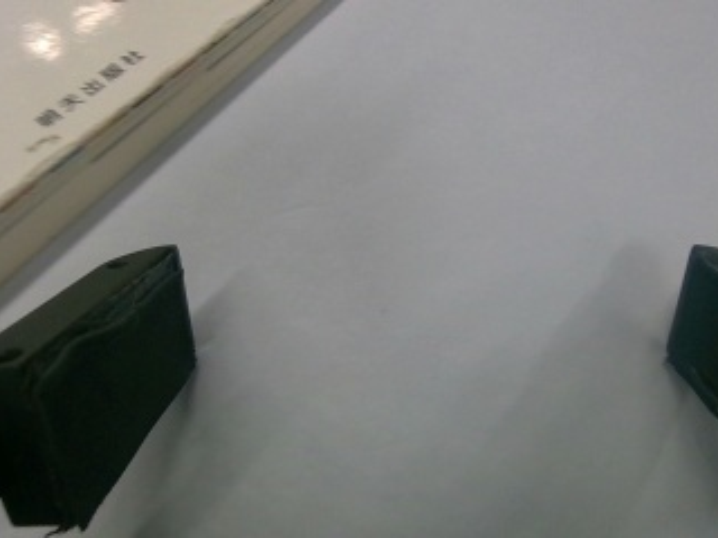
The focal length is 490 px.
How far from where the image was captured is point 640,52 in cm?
12.2

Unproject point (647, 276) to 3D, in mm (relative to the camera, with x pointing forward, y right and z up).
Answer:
(100, 62, -2)

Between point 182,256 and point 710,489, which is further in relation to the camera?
point 182,256

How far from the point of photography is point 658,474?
0.085 m

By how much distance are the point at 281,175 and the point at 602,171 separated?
0.075 metres

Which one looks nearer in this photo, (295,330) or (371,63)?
(295,330)

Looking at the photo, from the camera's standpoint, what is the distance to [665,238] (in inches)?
4.04

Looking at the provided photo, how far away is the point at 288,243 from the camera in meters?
0.108

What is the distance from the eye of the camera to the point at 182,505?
0.295 feet

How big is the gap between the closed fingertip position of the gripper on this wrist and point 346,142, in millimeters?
32

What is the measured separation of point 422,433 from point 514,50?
0.326 feet

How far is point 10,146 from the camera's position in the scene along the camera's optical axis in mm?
103

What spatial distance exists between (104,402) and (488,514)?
0.065 metres

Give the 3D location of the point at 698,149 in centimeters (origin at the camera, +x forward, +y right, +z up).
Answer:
(11.0, 8.2, 2.9)

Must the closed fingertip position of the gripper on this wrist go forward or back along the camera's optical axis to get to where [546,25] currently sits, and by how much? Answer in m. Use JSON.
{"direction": "forward", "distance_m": 0.020}

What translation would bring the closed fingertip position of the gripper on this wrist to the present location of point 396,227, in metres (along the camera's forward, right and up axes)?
(0.001, -0.005, 0.005)

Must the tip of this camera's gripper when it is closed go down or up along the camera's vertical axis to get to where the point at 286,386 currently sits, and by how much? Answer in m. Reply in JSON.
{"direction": "down", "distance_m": 0.028}

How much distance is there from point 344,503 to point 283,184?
68mm

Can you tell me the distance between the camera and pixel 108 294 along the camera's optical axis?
70mm

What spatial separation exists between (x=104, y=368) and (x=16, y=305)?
0.056 m

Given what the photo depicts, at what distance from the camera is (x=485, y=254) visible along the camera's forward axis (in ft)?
0.341

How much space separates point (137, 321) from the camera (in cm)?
7.2

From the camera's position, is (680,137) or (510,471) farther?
(680,137)

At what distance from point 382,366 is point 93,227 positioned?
0.235 ft

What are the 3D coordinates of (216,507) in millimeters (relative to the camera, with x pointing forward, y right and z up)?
(89, -25, -43)
